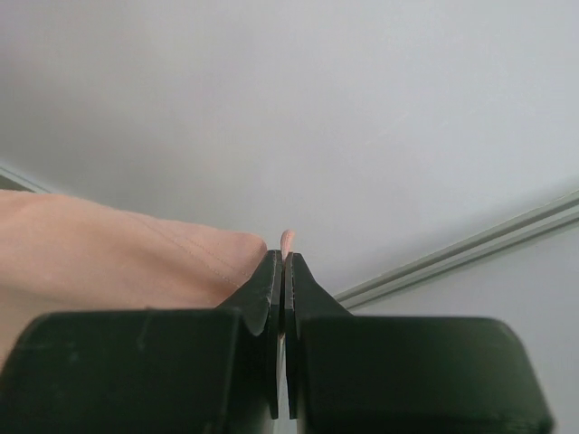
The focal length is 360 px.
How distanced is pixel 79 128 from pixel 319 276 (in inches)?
17.39

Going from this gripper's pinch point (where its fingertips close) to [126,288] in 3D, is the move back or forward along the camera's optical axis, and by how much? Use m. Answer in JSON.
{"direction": "forward", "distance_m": 0.024}

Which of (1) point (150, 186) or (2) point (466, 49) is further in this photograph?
(1) point (150, 186)

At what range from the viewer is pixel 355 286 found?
0.658m

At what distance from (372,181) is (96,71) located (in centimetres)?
35.5

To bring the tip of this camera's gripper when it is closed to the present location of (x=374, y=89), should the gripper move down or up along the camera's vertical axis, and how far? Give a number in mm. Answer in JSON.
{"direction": "up", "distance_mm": 154}

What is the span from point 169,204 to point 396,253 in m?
0.369

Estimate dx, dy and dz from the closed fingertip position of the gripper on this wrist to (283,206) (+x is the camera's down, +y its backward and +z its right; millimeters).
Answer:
(-33, -375, -8)

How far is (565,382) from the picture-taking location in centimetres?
36.6

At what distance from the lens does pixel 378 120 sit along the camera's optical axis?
404mm

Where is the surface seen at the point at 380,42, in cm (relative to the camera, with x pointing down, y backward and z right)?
(-17.0, -34.2, 8.7)

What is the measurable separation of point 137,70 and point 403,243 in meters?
0.435

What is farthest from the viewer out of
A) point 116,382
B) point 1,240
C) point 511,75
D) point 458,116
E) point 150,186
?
point 150,186

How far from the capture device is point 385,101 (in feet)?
1.265

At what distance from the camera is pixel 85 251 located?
17.5cm

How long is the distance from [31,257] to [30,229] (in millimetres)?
14

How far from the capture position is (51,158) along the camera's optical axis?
0.503 meters

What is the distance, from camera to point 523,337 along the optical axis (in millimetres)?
417

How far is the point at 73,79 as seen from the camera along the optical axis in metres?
0.405

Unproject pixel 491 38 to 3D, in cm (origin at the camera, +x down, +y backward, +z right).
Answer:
(-16.8, -33.0, 18.9)

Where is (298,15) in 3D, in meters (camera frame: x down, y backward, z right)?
(-0.190, -0.332, 0.008)

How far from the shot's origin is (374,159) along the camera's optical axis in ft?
1.453

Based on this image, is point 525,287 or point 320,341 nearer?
point 320,341

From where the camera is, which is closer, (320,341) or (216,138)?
(320,341)

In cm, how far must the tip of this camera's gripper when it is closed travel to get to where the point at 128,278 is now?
8.3

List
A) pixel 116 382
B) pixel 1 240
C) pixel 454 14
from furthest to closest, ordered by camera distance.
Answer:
pixel 454 14
pixel 1 240
pixel 116 382

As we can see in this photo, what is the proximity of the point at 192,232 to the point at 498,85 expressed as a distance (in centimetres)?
34.8
